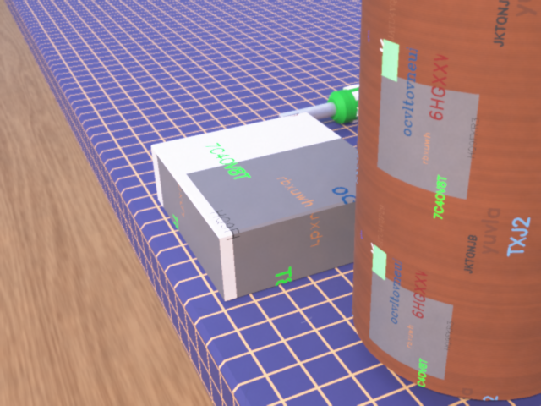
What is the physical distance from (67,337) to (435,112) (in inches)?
49.96

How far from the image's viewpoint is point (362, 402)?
19.4 cm

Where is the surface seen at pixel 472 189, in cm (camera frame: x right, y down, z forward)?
(4.6, -0.3, 15.5)

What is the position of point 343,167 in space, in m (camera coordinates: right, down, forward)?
(0.028, -0.014, 0.262)

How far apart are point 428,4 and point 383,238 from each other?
2.50 inches

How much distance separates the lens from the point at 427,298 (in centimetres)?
17.6

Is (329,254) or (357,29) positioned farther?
(357,29)

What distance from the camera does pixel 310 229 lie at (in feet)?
0.780

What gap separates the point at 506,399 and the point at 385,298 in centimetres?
4.3

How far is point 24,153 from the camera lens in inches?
80.93

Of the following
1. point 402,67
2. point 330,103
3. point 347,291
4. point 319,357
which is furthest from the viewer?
point 330,103

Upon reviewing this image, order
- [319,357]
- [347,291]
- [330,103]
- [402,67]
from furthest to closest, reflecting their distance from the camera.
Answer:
1. [330,103]
2. [347,291]
3. [319,357]
4. [402,67]

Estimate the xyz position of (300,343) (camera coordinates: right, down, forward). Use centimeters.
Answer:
(1.0, 4.5, 21.6)

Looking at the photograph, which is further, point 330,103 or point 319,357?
point 330,103

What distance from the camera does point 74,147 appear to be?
2.080 m

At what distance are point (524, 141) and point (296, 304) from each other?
110 mm

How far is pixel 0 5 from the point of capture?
12.402 feet

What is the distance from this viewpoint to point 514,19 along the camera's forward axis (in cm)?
13.5

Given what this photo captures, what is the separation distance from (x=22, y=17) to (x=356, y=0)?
301 mm

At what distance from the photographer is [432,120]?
0.502 ft

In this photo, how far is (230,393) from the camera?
206 millimetres
